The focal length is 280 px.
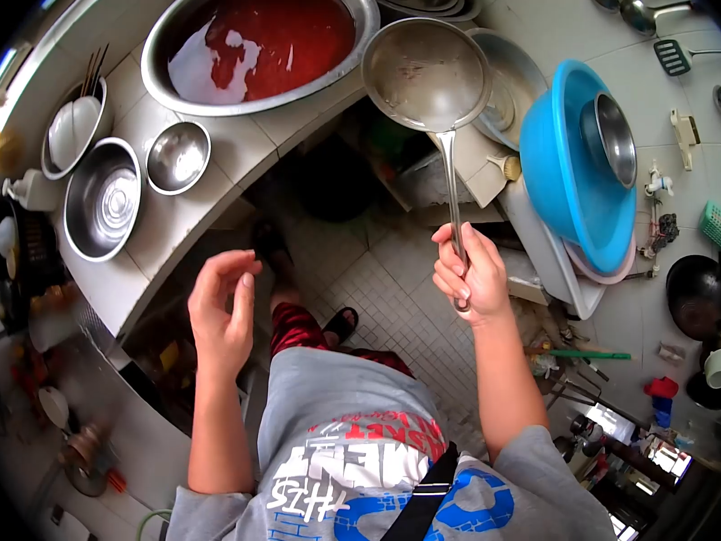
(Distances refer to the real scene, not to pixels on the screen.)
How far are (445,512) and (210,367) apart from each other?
26.6 cm

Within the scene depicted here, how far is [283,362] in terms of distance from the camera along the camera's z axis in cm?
53.9

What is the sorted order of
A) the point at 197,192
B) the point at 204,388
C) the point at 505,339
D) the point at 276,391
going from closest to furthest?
the point at 204,388, the point at 505,339, the point at 197,192, the point at 276,391

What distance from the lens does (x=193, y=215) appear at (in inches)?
16.65

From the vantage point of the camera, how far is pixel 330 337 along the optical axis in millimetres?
1151

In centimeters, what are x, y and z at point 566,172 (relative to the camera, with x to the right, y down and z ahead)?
(29.2, -14.3, 29.8)

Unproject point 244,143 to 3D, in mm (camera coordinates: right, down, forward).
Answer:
(-208, -225, 427)

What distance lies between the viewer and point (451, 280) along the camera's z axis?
30.7cm

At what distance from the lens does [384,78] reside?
250 millimetres

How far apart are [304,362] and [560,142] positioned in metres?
0.586

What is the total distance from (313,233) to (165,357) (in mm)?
751

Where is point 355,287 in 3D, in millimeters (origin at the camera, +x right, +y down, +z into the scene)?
(-23, 78, 1245)

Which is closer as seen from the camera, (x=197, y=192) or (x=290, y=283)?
(x=197, y=192)

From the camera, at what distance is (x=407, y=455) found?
0.894 feet

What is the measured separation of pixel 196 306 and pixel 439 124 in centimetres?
31.4

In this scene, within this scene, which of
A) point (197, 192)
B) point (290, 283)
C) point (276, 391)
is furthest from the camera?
point (290, 283)

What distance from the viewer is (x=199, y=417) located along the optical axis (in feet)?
0.826

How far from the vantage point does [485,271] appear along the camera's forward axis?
0.904ft

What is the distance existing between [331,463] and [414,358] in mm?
1168

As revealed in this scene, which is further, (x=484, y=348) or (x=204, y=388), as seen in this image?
(x=484, y=348)

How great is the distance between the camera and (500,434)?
309 millimetres

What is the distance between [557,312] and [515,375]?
1258mm

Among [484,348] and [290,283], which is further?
[290,283]
